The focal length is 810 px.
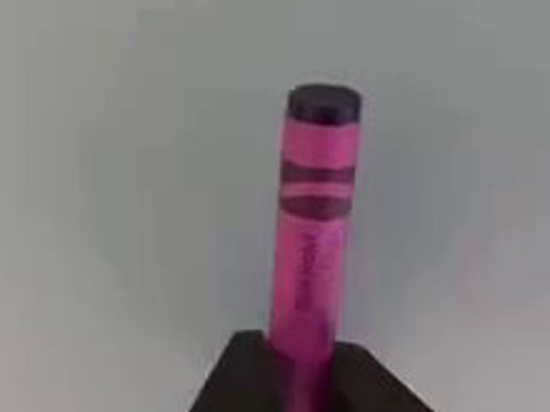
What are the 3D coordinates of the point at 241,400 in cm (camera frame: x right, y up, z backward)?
(-0.4, -2.1, -8.5)

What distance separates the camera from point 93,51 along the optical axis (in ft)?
0.337

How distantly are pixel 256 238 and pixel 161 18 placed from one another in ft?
0.104

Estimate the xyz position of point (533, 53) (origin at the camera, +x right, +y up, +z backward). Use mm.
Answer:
(32, 19, -104)

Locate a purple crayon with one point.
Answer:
[308,253]

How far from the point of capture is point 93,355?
11.6 cm

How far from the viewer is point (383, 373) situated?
0.094 meters

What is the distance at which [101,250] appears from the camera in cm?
11.1

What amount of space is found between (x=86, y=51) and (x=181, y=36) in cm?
1.2

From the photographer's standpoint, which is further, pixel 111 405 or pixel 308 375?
pixel 111 405

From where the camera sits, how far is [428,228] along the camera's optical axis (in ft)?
0.364

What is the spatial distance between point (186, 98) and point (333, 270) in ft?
0.097

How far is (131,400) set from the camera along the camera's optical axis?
119mm

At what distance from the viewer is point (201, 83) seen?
0.104 meters

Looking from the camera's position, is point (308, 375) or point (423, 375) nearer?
point (308, 375)

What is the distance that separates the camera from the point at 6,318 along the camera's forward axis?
0.114m
